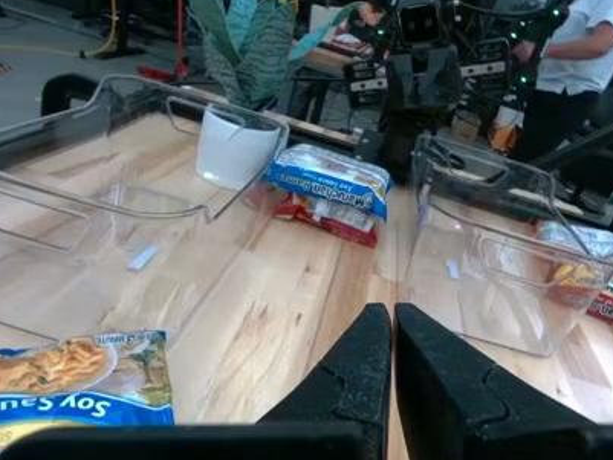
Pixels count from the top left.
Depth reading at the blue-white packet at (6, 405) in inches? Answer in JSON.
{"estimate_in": 9.0}
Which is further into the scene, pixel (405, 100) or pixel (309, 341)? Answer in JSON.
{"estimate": "pixel (405, 100)"}
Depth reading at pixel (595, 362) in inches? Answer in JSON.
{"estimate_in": 17.0}
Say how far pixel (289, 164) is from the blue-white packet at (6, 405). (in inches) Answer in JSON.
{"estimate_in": 13.9}
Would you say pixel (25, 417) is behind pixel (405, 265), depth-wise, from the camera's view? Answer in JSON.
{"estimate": false}
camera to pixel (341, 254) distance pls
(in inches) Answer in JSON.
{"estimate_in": 19.8}
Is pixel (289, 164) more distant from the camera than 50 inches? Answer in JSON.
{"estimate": false}
